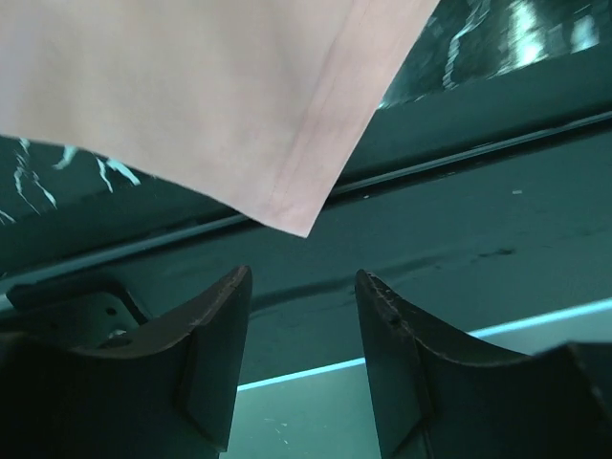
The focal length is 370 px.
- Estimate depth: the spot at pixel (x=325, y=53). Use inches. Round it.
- 6 inches
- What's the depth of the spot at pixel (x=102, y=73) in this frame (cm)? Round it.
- 16 centimetres
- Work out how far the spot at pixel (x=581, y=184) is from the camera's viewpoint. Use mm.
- 198 millimetres
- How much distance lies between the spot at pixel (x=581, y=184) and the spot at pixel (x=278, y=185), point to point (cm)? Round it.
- 16 centimetres
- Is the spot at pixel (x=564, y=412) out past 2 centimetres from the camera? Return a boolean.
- true
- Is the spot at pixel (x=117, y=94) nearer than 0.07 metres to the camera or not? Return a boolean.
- false
